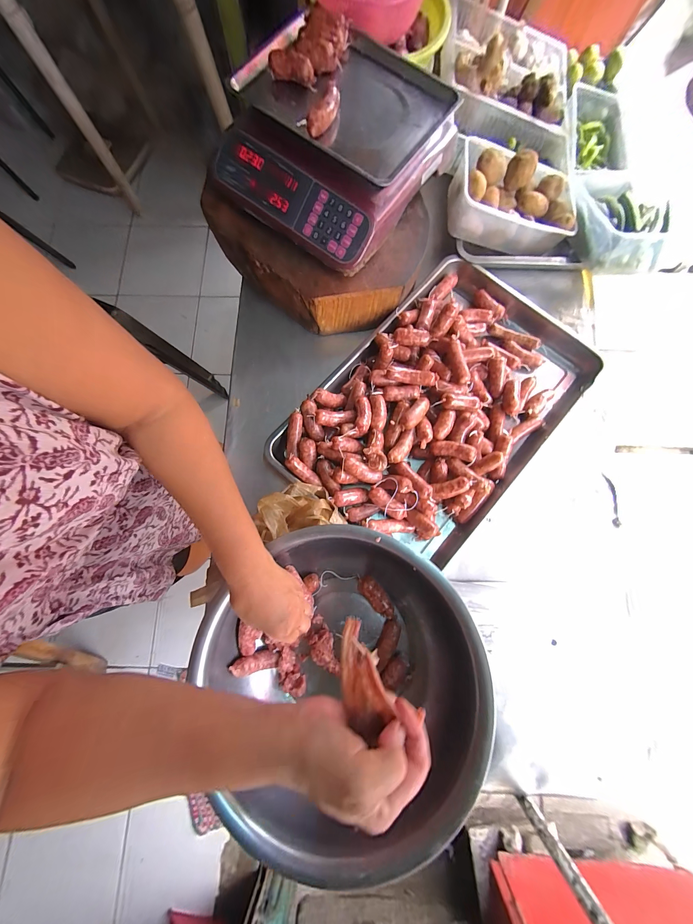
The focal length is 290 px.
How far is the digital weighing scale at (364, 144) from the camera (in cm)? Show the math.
Edge pixels: (392, 50), (272, 230)
Actual size ≈ 37.7 cm
Size in the image = √((392 − 272)² + (230 − 50)²) = 216 px
Depth = focal length × actual size ÷ size in the image = 290 × 37.7 ÷ 216 = 50.6 cm
